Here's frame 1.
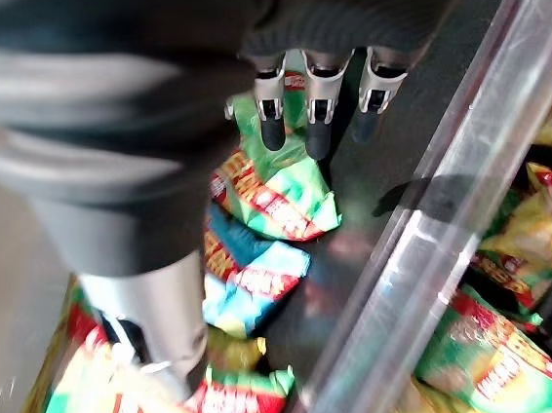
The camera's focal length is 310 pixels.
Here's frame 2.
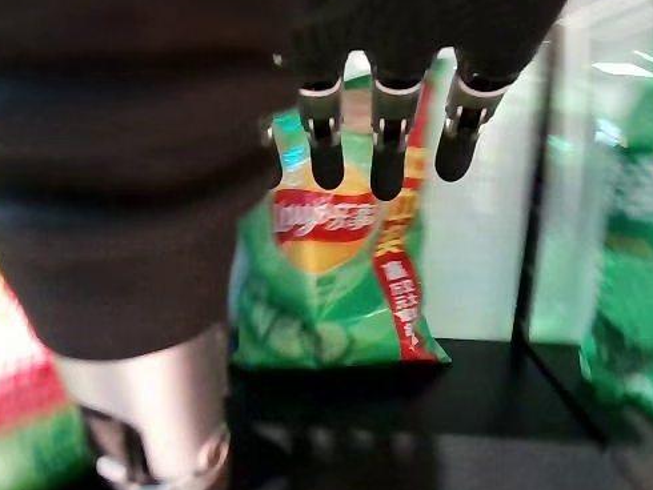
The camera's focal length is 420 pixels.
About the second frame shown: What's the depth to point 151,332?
6.6 cm
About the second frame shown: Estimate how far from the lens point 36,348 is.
16.1 cm
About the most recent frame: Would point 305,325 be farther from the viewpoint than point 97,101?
yes
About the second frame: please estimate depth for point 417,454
20.5 cm
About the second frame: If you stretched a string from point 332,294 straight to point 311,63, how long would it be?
20.5 cm
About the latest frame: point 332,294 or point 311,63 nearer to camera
point 311,63
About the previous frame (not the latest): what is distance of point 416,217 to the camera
18.4 cm
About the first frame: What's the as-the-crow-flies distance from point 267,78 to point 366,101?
4.9 cm
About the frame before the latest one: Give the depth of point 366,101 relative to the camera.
15.1 cm
